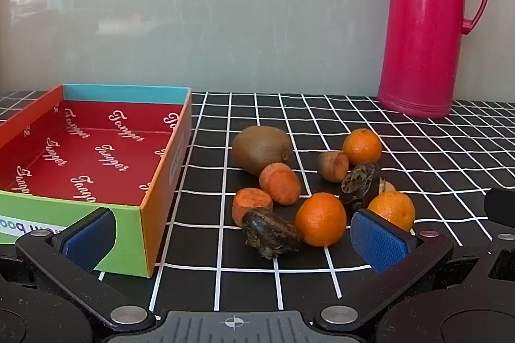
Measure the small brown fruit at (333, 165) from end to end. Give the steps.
Physical size ≈ 3.0 cm
Endpoints: (333, 150), (333, 182)
Size in pixels = 182 - 150 = 32 px
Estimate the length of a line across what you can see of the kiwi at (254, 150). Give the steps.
Physical size ≈ 5.5 cm
Endpoints: (233, 160), (287, 136)
Size in pixels = sqrt((287 - 233)^2 + (160 - 136)^2) = 59 px
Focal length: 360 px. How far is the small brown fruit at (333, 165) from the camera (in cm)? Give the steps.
Depth = focal length * physical size / size in pixels = 360 * 3.0 / 32 = 33.8 cm
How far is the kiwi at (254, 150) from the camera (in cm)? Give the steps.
Depth = focal length * physical size / size in pixels = 360 * 5.5 / 59 = 33.6 cm
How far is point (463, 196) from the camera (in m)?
0.302
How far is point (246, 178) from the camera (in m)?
0.339
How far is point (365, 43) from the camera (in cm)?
59.0
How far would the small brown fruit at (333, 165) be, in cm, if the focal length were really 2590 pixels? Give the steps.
Depth = focal length * physical size / size in pixels = 2590 * 3.0 / 32 = 242.8 cm
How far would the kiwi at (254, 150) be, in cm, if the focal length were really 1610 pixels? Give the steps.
Depth = focal length * physical size / size in pixels = 1610 * 5.5 / 59 = 150.1 cm
